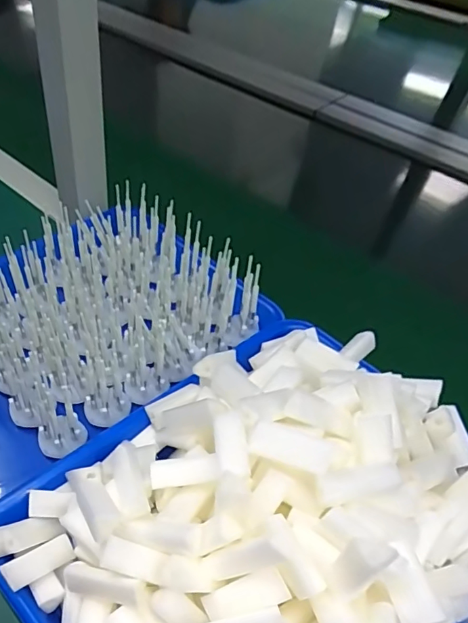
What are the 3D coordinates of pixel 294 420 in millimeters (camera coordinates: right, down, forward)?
(35, 70, 293)

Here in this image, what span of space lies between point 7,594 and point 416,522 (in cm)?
25.1

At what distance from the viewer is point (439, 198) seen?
5.087 feet

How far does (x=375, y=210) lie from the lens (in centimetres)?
154.2

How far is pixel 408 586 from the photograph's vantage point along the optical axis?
0.236 metres

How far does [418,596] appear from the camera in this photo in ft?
0.761

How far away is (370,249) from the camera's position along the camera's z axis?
1.566 metres

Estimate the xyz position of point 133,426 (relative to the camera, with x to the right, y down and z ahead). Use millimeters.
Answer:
(-76, 89, 343)

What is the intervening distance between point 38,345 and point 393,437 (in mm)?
280

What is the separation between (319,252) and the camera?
5.270 ft

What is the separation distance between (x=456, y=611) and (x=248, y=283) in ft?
0.938

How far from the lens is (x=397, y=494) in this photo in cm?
28.4

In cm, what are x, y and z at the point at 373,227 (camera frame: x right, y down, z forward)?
(34.9, -17.3, 156.1)

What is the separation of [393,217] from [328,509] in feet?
4.411

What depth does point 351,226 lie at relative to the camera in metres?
1.574

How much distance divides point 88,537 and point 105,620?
0.170 ft

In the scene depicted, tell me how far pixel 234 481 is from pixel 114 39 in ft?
3.590

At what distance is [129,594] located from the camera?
213mm
